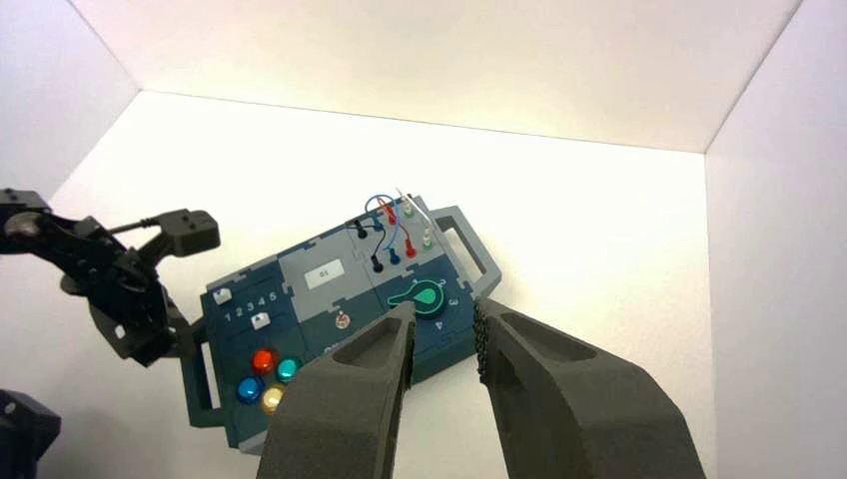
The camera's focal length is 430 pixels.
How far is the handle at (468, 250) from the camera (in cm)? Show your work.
Actual span ≈ 12.6 cm
Edge pixels: (447, 208), (490, 292)
Span in pixels = √((490 − 447)² + (292 − 208)²) = 94 px
Depth = focal length × actual span ÷ span in pixels = 430 × 12.6 ÷ 94 = 57.6 cm
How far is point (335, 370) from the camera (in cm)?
8.2
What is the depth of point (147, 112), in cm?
90.9
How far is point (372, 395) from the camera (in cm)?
7.4
